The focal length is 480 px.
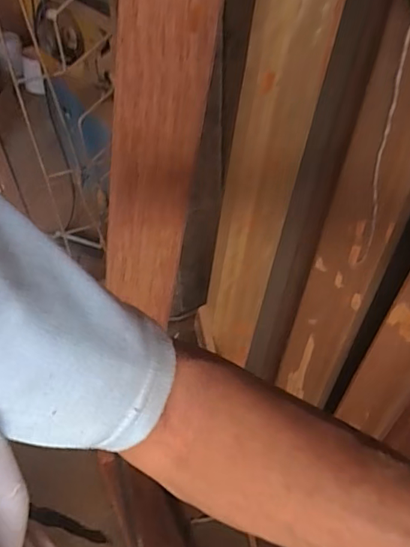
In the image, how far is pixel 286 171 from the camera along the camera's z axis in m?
0.865

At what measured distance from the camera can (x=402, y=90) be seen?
2.239ft

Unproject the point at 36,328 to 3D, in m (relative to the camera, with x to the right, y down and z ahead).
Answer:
(-0.072, 0.025, 0.206)

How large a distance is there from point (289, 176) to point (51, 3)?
1.195 meters

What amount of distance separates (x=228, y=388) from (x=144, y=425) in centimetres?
4.9

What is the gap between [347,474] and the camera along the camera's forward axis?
0.232m

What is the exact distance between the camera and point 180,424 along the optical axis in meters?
0.261

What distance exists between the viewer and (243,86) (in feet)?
2.574

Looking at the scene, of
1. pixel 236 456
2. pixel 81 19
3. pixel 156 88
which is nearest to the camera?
pixel 236 456

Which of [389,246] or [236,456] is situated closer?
[236,456]

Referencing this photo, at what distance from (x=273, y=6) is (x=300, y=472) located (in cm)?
66.1

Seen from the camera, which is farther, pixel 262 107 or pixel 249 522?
pixel 262 107

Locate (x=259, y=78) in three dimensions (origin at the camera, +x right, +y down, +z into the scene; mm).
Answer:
(85, -295, 763)

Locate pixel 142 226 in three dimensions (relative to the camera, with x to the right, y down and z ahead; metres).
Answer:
(-0.107, -0.078, 0.841)

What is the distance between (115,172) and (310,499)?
0.641m

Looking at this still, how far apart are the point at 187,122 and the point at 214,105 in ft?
1.962

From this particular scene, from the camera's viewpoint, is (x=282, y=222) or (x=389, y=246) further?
(x=282, y=222)

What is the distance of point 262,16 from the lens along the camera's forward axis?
70.2 cm

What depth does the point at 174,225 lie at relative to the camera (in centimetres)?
84.4

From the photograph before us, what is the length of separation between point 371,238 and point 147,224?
0.379m

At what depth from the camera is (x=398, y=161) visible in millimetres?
734

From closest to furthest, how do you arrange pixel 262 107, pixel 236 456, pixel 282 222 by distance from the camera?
1. pixel 236 456
2. pixel 262 107
3. pixel 282 222

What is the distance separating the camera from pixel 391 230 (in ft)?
2.584
